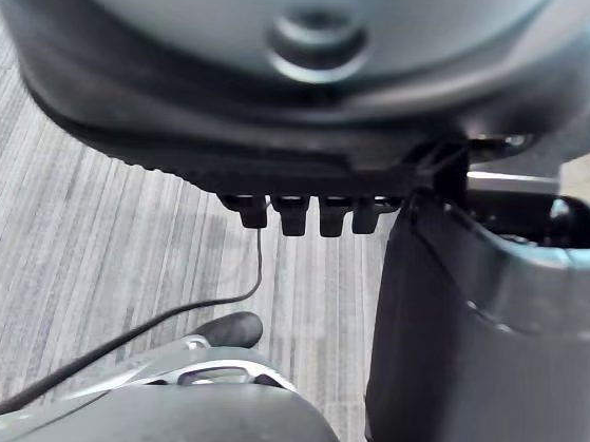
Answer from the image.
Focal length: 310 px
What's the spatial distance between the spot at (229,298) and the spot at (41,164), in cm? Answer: 39.8 cm
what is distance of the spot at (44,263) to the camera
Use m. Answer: 0.537 m
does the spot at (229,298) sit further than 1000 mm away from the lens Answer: no
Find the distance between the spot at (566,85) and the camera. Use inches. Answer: 1.6 in
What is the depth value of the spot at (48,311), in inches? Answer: 20.3 in
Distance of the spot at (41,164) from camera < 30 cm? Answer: no
